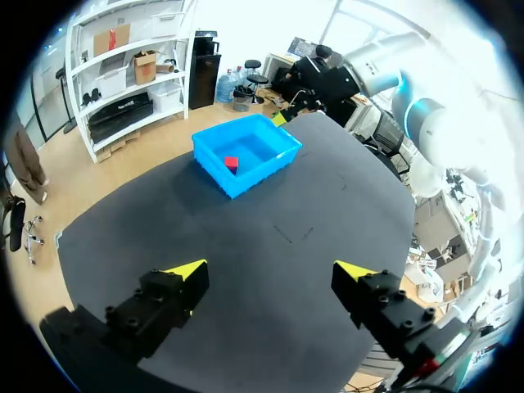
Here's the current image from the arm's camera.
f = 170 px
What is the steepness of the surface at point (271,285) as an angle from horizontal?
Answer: 0 deg
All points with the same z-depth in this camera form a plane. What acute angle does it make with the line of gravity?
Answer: 52 deg
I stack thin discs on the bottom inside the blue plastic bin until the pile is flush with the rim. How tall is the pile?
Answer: 6.8 cm
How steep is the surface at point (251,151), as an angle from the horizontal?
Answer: 2 deg
